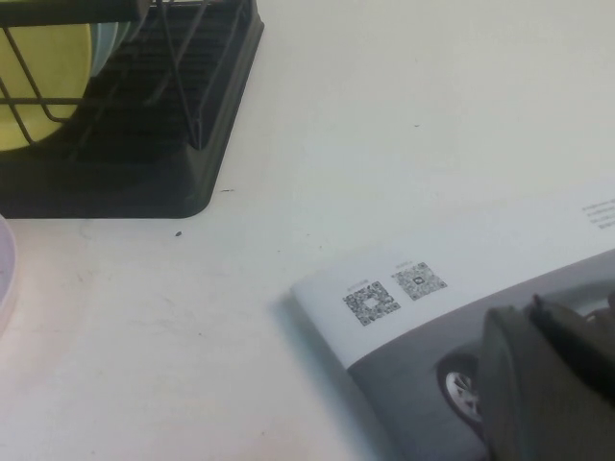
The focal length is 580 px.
Query: How much distance separates the camera from point (156, 188)?
Result: About 14 inches
Query: Point (199, 49) to point (585, 401), how far?
Result: About 17 inches
Query: Compute the depth of point (29, 395) in camera coordinates.
Result: About 10 inches
Query: How far would I have to move to get from point (29, 395) to point (192, 273) in a straight line?
Result: About 4 inches
Query: How far apart are point (156, 188) and point (32, 337) in real space, point to point?
Result: About 4 inches
Query: distance camera point (32, 337)
Result: About 12 inches
